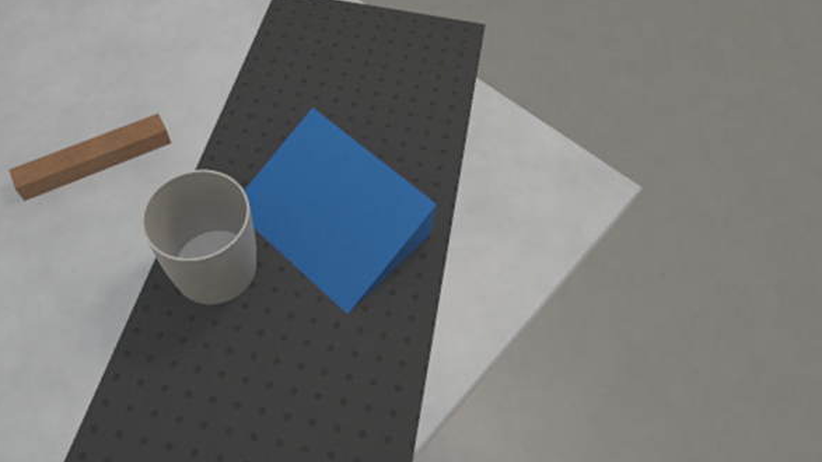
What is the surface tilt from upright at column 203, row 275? roughly 1 degree
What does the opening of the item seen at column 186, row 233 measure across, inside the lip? roughly 7.5 cm
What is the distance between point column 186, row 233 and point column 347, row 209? roughly 13.8 cm
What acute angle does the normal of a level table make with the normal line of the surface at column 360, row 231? roughly 25 degrees
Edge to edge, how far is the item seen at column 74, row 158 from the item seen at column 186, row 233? roughly 10.6 cm
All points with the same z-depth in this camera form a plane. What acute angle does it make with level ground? roughly 30 degrees
